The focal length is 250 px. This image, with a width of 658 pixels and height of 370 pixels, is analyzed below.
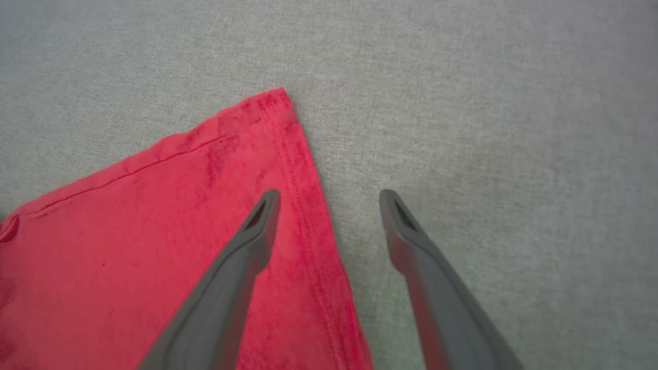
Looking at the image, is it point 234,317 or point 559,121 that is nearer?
point 234,317

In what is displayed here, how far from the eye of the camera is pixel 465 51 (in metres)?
0.153

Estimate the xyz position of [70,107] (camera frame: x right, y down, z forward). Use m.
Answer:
(-0.195, -0.056, 0.180)

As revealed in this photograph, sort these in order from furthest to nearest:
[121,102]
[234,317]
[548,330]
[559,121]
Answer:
[121,102]
[559,121]
[548,330]
[234,317]

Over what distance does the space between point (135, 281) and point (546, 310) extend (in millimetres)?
213

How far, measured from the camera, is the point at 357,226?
0.429 feet

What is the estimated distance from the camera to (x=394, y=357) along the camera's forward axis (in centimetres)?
11.6

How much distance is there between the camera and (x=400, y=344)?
117mm

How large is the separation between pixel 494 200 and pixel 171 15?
264 mm

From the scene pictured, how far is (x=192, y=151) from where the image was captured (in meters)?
0.150

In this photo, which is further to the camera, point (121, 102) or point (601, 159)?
point (121, 102)

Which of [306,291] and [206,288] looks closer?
[206,288]

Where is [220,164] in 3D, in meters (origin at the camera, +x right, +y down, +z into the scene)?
(-0.064, -0.010, 0.148)

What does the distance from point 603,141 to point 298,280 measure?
0.593 feet

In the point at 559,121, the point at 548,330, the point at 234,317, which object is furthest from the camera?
the point at 559,121

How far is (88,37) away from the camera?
0.665 ft

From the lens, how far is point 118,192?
15.2 centimetres

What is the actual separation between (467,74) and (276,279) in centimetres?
16.0

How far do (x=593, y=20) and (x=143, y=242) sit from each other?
1.043 feet

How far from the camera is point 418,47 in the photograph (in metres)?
0.158

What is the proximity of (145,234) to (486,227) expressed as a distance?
187 millimetres

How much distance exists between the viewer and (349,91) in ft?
0.502

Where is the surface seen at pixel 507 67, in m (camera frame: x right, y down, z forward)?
(0.108, -0.069, 0.147)
